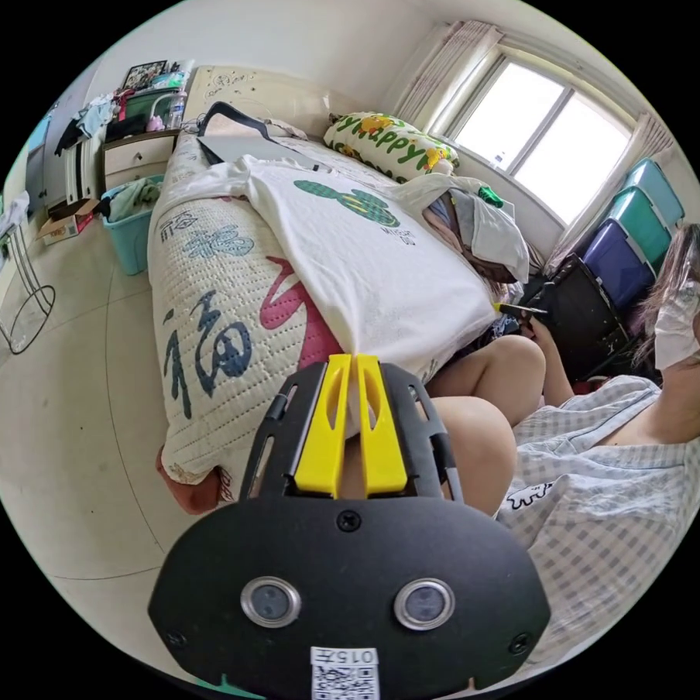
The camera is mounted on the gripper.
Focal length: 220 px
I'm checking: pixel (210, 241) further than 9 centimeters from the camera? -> yes
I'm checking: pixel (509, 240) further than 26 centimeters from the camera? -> yes
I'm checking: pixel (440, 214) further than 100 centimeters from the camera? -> no
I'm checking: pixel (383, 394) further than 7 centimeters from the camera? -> yes
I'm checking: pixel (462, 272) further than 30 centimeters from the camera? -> yes
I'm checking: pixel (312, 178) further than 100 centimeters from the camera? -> no
